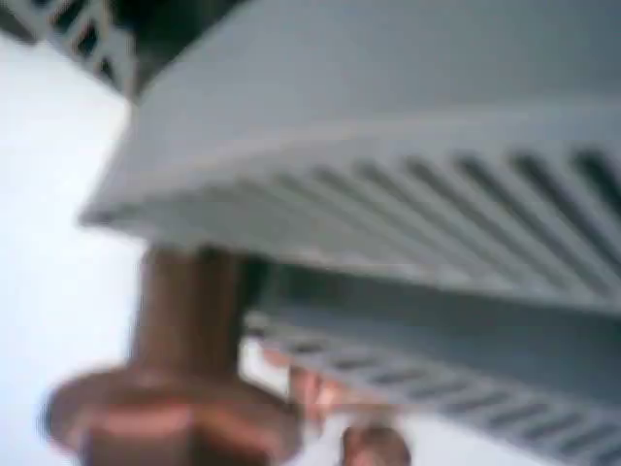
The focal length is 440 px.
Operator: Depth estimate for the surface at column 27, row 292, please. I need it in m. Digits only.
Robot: 0.233
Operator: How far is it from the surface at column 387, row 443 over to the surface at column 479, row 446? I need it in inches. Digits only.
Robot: 1.7
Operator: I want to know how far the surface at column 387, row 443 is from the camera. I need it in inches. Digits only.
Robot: 7.4
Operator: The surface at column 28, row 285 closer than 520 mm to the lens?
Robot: Yep.
